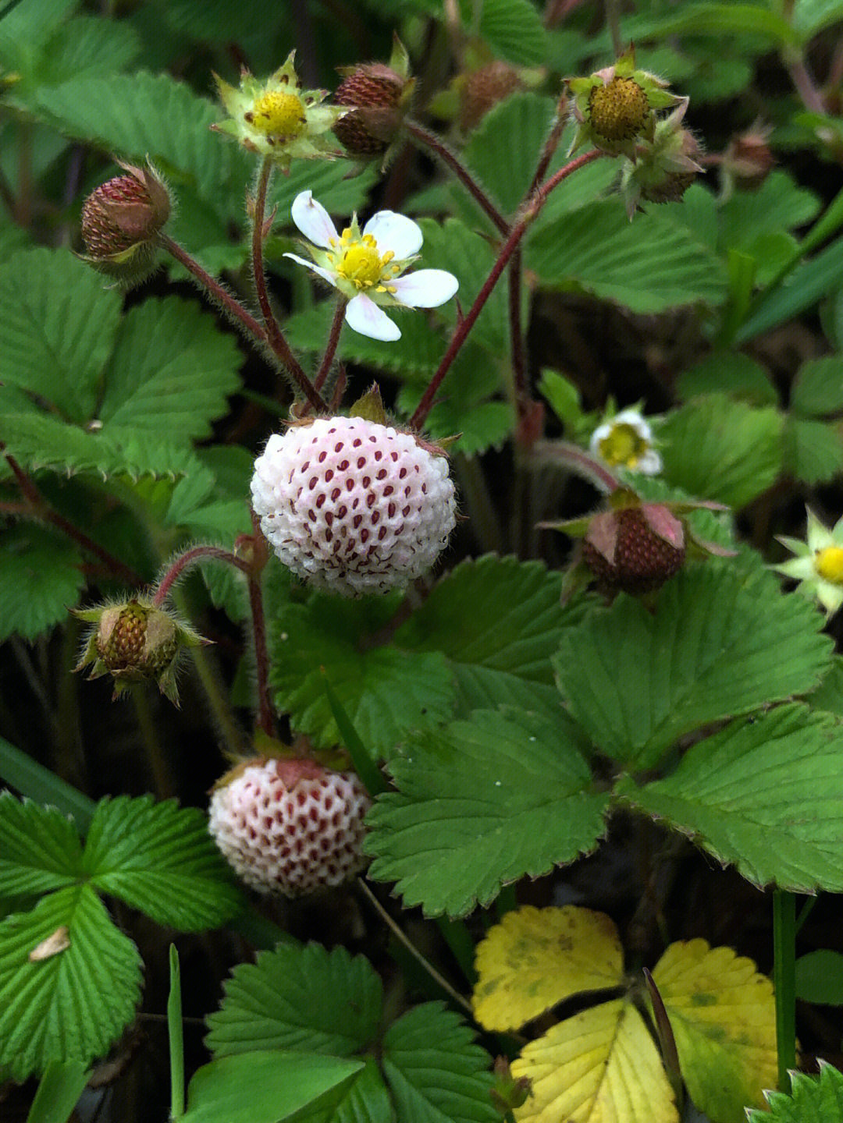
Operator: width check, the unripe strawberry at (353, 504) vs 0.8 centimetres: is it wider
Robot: Yep.
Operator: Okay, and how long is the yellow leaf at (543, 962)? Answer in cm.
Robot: 1.6 centimetres.
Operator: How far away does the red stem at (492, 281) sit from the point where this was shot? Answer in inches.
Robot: 6.3 inches.
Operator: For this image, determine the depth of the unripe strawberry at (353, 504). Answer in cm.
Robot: 14.1 centimetres.
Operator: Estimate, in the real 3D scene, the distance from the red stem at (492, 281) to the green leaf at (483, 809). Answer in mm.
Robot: 53 millimetres.
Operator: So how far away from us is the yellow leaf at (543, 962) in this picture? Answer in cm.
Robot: 15.4 centimetres.
